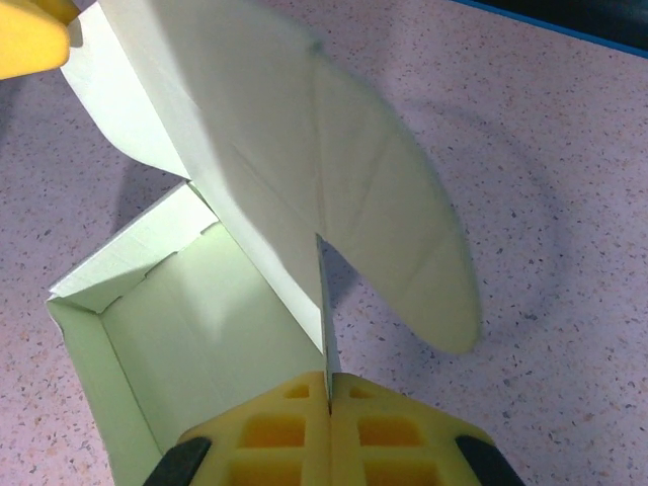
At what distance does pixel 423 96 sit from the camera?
1.101 feet

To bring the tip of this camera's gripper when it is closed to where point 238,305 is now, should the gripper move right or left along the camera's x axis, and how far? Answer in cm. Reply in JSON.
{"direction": "left", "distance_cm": 5.3}

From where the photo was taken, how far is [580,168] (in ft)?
0.960

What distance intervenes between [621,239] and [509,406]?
0.142m

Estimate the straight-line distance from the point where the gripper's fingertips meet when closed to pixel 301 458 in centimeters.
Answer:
3.6

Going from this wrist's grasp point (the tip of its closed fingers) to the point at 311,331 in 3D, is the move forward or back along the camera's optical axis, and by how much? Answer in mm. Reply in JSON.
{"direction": "forward", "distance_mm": 115}

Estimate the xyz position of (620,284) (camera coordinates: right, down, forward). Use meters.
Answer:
(0.186, 0.023, 0.248)

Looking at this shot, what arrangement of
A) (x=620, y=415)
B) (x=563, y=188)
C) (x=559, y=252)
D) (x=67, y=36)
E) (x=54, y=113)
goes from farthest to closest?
1. (x=54, y=113)
2. (x=563, y=188)
3. (x=559, y=252)
4. (x=620, y=415)
5. (x=67, y=36)

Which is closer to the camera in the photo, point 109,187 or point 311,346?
point 311,346

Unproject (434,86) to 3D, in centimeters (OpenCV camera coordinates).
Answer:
(9.5, -13.9, 34.1)

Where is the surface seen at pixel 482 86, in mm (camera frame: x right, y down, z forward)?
(135, -138, 339)

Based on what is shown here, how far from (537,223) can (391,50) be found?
210mm

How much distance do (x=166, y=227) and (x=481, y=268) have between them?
0.657 feet

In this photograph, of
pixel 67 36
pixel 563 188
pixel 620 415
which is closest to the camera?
pixel 67 36

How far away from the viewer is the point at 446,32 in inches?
14.83

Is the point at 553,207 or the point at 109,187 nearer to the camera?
the point at 553,207

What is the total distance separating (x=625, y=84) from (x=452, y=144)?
0.549ft

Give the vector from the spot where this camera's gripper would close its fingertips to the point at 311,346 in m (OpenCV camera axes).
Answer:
(-0.009, 0.021, 0.128)

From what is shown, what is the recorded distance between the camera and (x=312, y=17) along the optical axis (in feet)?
1.301

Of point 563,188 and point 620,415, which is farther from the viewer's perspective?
point 563,188

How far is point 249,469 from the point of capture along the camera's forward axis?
0.058 m

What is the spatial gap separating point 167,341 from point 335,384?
181mm

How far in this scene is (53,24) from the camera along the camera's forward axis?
5.56 inches

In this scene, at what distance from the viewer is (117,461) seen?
18.5cm

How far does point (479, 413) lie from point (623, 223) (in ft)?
0.556

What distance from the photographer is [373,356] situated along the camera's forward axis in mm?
233

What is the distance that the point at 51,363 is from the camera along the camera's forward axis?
0.239 m
